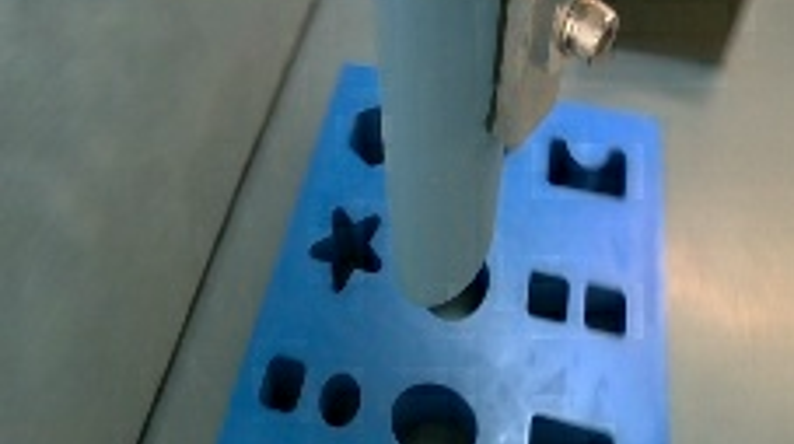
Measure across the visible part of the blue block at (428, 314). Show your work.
Real size ≈ 22.8 cm
Edges: (275, 276), (665, 375)
Size in pixels = √((665 - 275)² + (375 - 276)²) = 402 px
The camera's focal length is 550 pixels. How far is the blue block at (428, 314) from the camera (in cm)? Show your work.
Depth = focal length · real size / size in pixels = 550 · 22.8 / 402 = 31.2 cm
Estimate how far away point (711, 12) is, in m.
0.443
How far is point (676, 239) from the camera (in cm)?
39.4
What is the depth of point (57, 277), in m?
0.319
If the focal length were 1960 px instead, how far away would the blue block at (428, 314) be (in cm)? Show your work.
Depth = focal length · real size / size in pixels = 1960 · 22.8 / 402 = 111.2 cm
